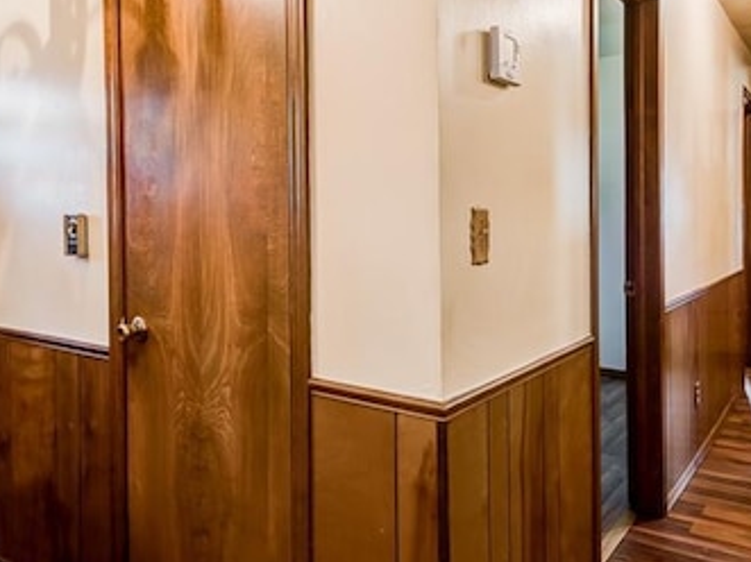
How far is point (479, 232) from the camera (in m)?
1.491
